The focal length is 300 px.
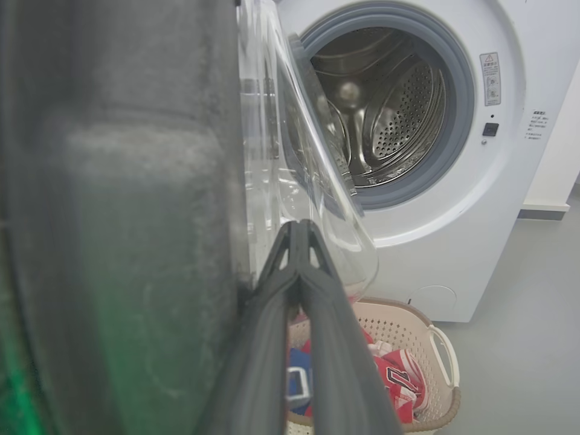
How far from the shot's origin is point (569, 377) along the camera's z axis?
57.0 centimetres

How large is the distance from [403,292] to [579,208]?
4.127ft

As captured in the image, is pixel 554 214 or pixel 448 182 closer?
pixel 448 182

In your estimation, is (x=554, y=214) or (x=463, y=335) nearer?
(x=463, y=335)

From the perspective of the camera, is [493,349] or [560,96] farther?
[493,349]

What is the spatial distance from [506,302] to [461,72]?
656 mm

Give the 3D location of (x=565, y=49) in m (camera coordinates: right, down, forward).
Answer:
(0.407, -0.249, 0.382)

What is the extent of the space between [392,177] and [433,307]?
328mm

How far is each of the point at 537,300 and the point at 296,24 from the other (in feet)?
3.03

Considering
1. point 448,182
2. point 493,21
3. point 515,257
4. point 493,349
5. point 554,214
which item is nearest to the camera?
point 493,21

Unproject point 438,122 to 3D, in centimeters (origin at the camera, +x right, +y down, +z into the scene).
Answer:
(26.6, -17.0, 50.7)

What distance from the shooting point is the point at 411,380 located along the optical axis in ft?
1.67

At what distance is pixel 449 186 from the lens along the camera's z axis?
528 millimetres

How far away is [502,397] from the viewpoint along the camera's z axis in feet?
1.79

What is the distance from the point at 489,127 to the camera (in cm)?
46.7

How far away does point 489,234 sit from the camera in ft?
1.80

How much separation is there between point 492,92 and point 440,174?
0.15 meters

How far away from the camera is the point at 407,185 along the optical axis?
53.7 centimetres

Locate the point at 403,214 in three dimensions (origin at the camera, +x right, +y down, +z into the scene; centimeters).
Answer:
(22.3, -0.6, 56.5)

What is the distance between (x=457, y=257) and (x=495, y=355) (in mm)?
262

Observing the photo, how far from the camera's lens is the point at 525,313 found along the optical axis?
725 millimetres

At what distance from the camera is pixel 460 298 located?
0.64 metres

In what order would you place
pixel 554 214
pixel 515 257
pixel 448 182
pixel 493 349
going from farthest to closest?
pixel 554 214, pixel 515 257, pixel 493 349, pixel 448 182
